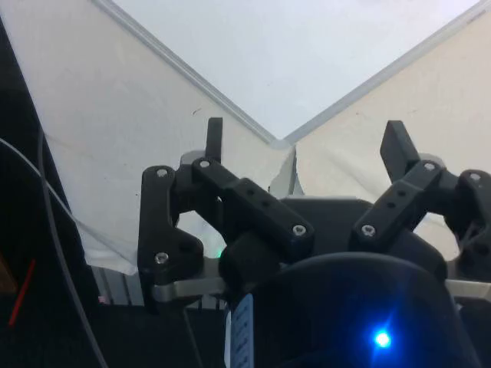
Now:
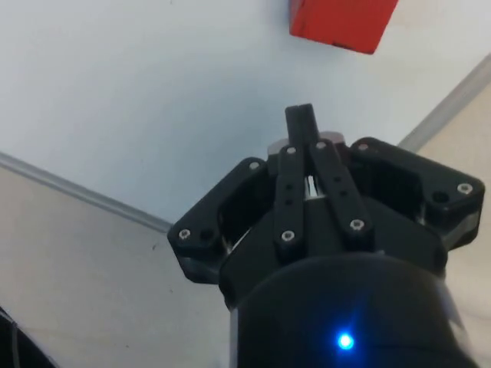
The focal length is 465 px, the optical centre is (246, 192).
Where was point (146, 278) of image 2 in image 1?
[179, 136]
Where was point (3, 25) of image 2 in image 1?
out of view
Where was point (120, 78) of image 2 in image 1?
out of view
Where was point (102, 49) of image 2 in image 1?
out of view
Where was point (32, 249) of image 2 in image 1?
[100, 93]
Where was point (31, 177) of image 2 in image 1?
[131, 31]
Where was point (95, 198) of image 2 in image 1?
[172, 59]
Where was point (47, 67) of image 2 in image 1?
out of view
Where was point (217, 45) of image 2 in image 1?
out of view
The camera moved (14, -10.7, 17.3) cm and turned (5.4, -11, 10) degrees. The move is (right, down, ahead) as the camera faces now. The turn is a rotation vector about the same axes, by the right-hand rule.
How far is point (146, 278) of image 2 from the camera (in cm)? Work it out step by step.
In image 1: (179, 136)
Lens distortion: small
With the camera's turn undone = (179, 136) rotated by (-5.4, 11, -10) degrees = (264, 185)
Parallax in x = 264 − 146 = 118 px
Pixels from centre = 264 − 246 = 18 px
Depth = (focal length × move right − pixels from centre × move ahead) ÷ parallax = (465 × 14 − 18 × 17.3) ÷ 118 = (6510 − 311.4) ÷ 118 = 6198.6 ÷ 118 = 52.5 cm
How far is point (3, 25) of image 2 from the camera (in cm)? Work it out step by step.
In image 1: out of view, so can't triangulate
Depth by eye ≈ 32.6 cm
